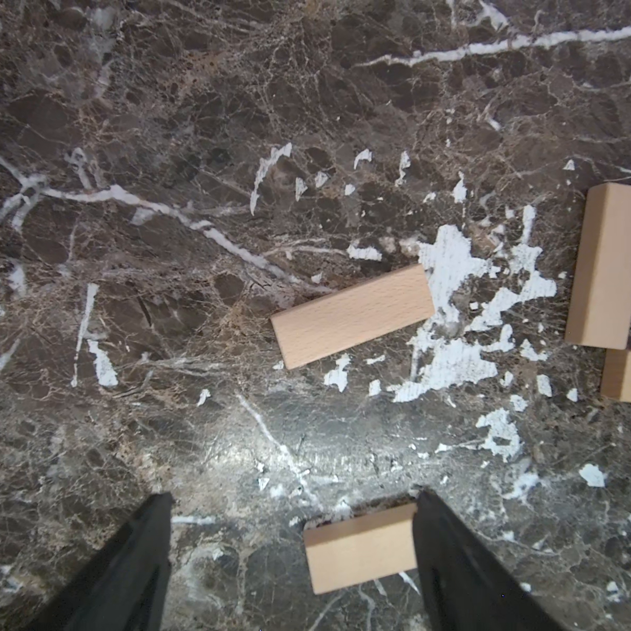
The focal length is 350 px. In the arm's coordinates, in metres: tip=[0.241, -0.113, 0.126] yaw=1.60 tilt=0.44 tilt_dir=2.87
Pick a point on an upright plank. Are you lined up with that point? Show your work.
Upright plank: pixel (607, 267)
Going straight down, the gripper lands at: (267, 396)
Offset right in the image ≈ 0.199 m
Offset up in the image ≈ 0.070 m
Image right, in the arm's axes = (cos(yaw), sin(yaw)) = (cos(1.60), sin(1.60)) = (-0.029, 1.000)
Image up, in the arm's axes = (-sin(yaw), cos(yaw)) = (-1.000, -0.029)
Move = offset right × image right + offset up × image up = 0.199 × (-0.029, 1.000) + 0.070 × (-1.000, -0.029) = (-0.076, 0.197) m
New position = tip + move = (0.241, -0.113) + (-0.076, 0.197) = (0.165, 0.084) m
Distance to move = √((-0.076)² + 0.197²) = 0.211 m
Lined up (within 0.02 m)? 0.211 ≥ 0.02, so no
